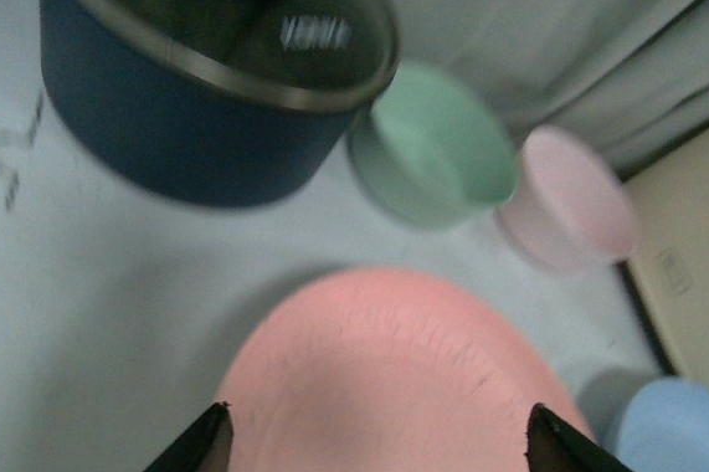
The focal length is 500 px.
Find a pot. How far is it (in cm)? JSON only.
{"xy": [206, 109], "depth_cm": 19.2}
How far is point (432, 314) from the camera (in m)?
0.27
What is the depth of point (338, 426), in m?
0.23
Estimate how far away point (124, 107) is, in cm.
20.1
